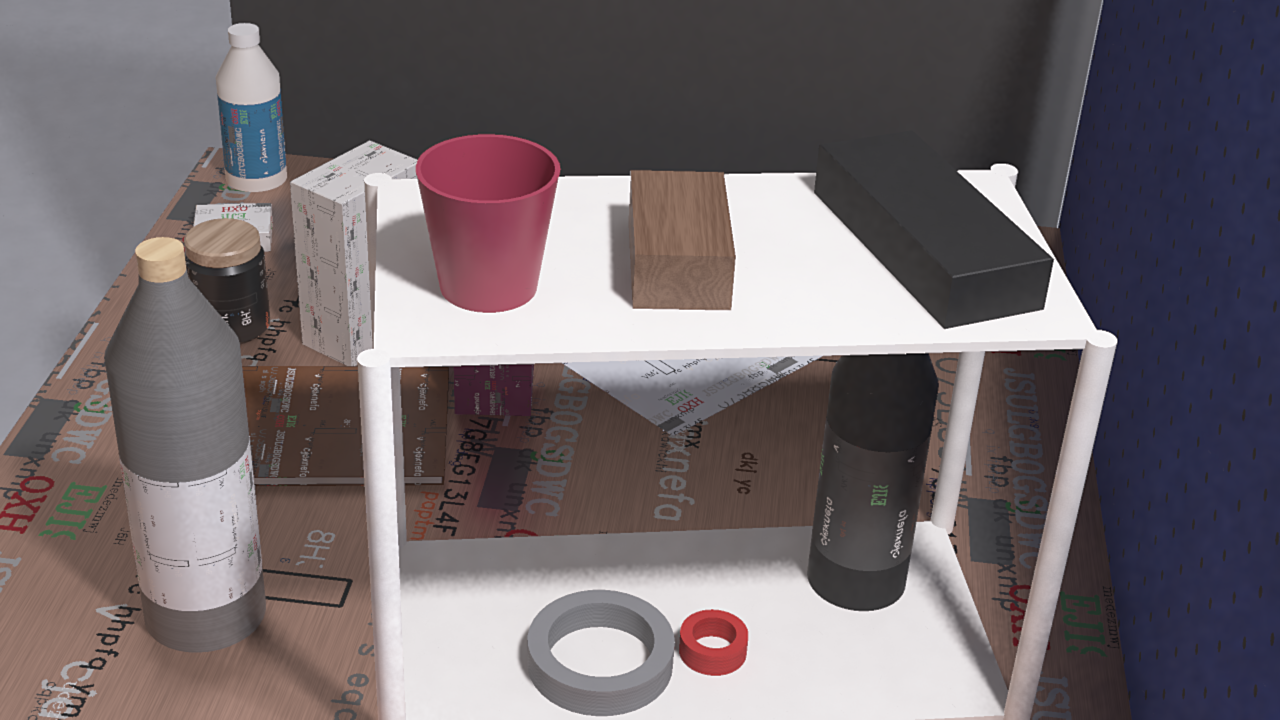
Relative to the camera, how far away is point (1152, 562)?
125.7 cm

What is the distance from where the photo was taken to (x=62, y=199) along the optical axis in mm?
3430

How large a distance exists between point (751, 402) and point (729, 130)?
0.511 meters

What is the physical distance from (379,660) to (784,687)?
0.298 meters

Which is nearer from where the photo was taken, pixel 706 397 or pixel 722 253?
pixel 722 253

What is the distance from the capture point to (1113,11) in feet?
5.439

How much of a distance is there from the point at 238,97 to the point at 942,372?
2.444 feet

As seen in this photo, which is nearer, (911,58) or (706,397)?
(706,397)

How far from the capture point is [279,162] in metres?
1.845

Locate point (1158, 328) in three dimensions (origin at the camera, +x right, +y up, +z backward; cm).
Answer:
(38.1, 2.3, -131.7)

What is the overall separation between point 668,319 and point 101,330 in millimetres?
742

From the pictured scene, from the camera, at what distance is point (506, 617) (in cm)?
132.2

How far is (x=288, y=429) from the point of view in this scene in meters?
1.497

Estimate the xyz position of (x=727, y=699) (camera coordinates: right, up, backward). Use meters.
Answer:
(0.062, -0.239, -1.262)

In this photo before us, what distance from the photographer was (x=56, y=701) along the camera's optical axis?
124.3 cm

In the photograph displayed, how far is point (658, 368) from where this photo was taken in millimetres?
1610

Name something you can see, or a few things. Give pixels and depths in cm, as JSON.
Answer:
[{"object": "box", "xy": [933, 229], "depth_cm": 110.7}, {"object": "block", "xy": [680, 241], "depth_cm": 108.2}]

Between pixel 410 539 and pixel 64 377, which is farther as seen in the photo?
pixel 64 377
